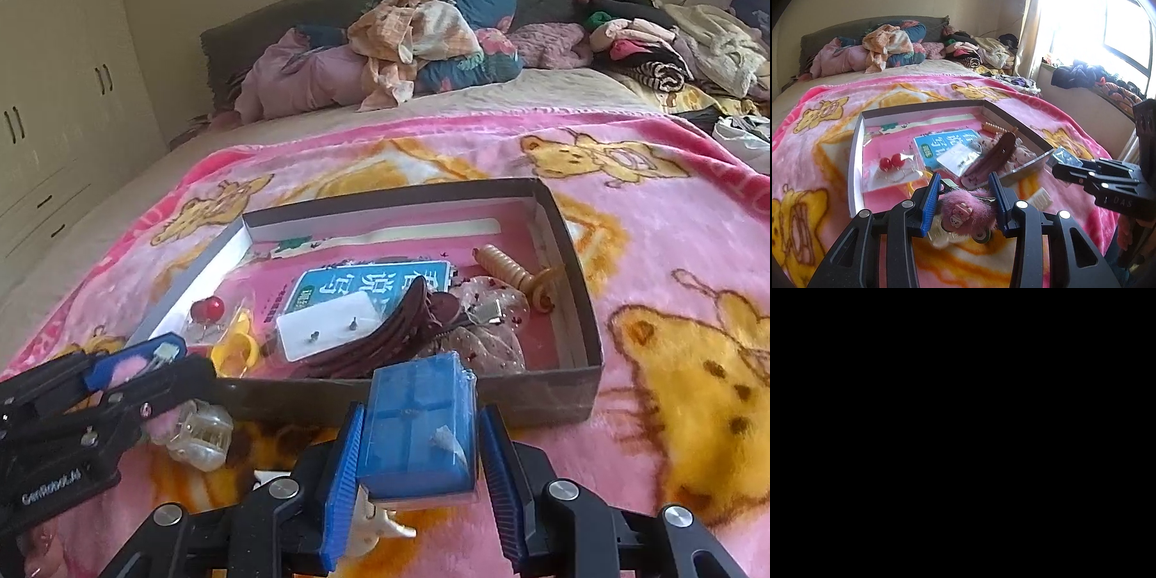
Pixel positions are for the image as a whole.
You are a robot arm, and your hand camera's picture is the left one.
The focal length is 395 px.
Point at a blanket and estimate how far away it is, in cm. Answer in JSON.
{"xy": [715, 255], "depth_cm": 25.7}
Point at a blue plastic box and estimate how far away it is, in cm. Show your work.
Pixel: (421, 432)
Opposite edges: (361, 430), (475, 428)
Span in pixels = sqrt((475 - 361)^2 + (430 - 428)^2) = 114 px
Physical span: about 3.2 cm
Distance = focal length * physical span / span in pixels = 395 * 3.2 / 114 = 11.1 cm
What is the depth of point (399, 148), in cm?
54.6
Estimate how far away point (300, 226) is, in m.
0.379
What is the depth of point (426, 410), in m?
0.107
